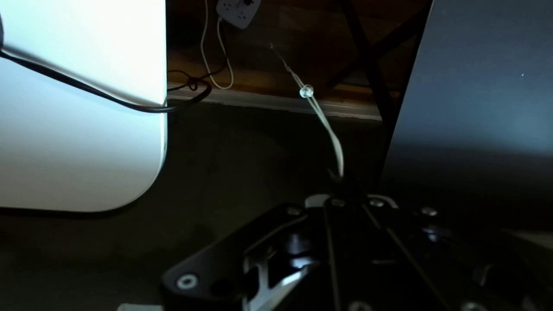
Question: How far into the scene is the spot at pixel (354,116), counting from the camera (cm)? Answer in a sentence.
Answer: The spot at pixel (354,116) is at a depth of 100.1 centimetres.

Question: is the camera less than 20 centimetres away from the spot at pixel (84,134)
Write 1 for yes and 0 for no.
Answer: 0

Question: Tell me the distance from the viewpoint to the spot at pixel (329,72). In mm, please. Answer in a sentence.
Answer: Along the camera's viewing axis, the spot at pixel (329,72) is 1005 millimetres out.

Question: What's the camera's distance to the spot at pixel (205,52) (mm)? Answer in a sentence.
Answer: The range from the camera to the spot at pixel (205,52) is 943 millimetres.

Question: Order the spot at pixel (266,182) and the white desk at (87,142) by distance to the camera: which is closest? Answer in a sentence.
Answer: For the spot at pixel (266,182) versus the white desk at (87,142), closer to the camera is the white desk at (87,142).

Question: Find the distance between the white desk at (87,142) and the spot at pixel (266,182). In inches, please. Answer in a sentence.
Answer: distance from the white desk at (87,142) to the spot at pixel (266,182) is roughly 10.8 inches

